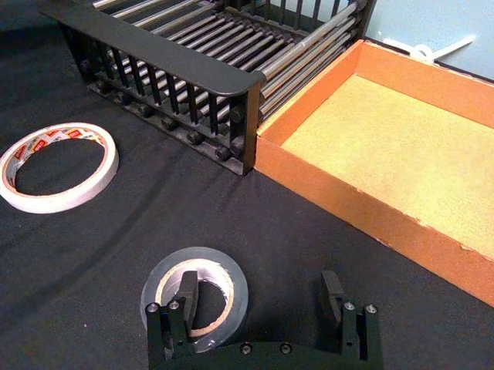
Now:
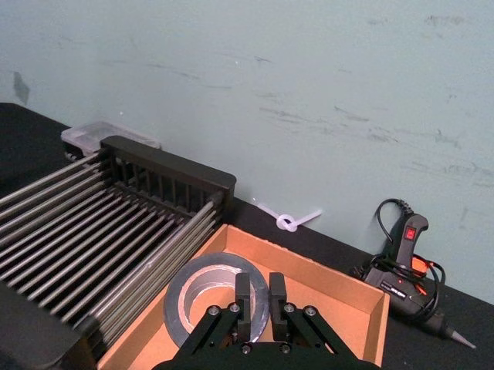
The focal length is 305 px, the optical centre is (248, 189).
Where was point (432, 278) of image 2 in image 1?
out of view
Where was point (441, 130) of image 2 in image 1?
out of view
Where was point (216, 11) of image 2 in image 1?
out of view
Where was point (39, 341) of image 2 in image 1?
[218, 78]
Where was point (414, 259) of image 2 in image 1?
out of view
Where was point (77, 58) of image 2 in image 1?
out of view
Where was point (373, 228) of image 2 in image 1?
out of view
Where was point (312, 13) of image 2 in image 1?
out of view
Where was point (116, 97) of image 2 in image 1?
out of view
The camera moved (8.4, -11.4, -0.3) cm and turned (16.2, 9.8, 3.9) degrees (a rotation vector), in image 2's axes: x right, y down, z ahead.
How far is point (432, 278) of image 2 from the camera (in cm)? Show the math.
In image 1: out of view, so can't triangulate
Depth by eye ≈ 36.7 cm
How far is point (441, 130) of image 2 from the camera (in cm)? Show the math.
In image 1: out of view, so can't triangulate
Depth by eye ≈ 30.7 cm
